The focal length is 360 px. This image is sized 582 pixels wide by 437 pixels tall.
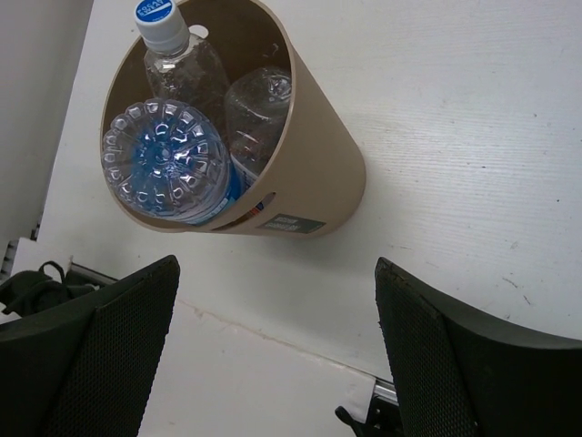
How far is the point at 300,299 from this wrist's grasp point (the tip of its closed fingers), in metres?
0.34

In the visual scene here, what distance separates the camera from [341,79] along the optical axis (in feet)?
1.60

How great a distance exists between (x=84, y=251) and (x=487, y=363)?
764 mm

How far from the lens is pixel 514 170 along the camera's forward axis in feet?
1.26

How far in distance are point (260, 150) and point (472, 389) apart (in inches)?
10.09

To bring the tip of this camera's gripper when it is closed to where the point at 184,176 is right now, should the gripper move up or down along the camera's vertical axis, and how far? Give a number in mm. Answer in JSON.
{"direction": "up", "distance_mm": 41}

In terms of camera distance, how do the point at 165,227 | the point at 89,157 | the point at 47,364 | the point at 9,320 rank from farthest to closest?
the point at 89,157, the point at 9,320, the point at 165,227, the point at 47,364

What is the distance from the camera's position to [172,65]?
255 millimetres

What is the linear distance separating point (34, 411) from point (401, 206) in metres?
0.41

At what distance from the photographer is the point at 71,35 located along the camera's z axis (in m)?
0.82

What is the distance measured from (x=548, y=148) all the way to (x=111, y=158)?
1.358ft

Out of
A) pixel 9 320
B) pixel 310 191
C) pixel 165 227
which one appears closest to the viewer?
pixel 165 227

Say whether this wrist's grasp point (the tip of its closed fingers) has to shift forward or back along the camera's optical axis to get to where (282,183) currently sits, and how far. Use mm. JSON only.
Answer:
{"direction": "forward", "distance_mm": 114}

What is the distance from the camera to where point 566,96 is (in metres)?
0.37

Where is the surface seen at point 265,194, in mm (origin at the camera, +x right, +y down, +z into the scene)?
(-19, -21, 257)

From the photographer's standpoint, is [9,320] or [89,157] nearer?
[9,320]

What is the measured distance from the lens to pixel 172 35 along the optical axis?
0.24 m

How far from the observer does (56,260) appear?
0.72m

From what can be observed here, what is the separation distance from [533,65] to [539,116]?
59mm

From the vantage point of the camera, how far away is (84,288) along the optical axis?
597 mm

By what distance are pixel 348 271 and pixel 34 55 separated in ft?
2.71

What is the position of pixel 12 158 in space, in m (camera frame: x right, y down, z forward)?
(-0.613, -0.143, 0.774)

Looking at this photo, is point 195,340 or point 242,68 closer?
point 242,68

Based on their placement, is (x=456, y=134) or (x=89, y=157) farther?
(x=89, y=157)

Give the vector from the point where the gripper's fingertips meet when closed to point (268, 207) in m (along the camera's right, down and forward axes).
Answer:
(-0.011, -0.030, 0.132)

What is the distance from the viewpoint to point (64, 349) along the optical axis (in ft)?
0.25

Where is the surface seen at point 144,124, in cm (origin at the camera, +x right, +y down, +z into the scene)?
(-7.6, -5.2, 18.4)
